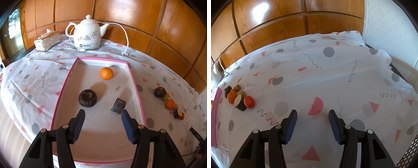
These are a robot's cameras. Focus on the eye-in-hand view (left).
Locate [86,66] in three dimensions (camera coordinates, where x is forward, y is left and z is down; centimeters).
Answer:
(27.2, 5.7, -8.2)

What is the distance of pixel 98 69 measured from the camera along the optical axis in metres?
0.271

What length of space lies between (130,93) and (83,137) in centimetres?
17.3

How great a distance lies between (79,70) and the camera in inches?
10.12

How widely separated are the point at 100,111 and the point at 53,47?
48.2cm

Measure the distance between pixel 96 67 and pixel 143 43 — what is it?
34.3cm

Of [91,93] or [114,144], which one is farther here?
[91,93]

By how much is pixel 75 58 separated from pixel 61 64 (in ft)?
0.201

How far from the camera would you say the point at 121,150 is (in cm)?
12.6

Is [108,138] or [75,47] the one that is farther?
[75,47]

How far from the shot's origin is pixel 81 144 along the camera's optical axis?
0.127m

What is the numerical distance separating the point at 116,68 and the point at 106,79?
83mm

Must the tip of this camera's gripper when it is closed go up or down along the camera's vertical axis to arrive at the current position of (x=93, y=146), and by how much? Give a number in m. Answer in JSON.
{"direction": "down", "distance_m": 0.077}

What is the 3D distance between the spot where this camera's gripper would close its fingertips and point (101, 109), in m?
0.052

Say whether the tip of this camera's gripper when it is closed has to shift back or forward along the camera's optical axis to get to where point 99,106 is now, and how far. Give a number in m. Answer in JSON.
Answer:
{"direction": "forward", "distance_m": 0.056}

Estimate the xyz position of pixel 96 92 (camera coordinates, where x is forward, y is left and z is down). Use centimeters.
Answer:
(21.0, 1.7, 0.8)

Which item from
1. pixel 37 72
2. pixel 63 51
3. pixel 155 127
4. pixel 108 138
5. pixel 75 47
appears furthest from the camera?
pixel 75 47

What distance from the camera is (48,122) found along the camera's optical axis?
5.59 inches

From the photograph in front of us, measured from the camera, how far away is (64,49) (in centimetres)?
36.3

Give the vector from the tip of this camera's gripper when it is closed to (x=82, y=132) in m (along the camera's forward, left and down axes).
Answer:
(0.013, 0.042, 0.053)

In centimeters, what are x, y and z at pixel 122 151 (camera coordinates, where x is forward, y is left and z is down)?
(12.5, -4.2, 12.7)

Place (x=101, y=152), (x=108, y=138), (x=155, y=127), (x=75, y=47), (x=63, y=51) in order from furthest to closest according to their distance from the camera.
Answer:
(x=75, y=47) → (x=63, y=51) → (x=155, y=127) → (x=108, y=138) → (x=101, y=152)

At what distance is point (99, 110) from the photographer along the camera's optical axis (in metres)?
0.180

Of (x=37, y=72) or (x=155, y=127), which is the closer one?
(x=155, y=127)

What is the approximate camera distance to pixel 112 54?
316 millimetres

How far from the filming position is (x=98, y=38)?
340 mm

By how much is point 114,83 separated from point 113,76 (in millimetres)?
32
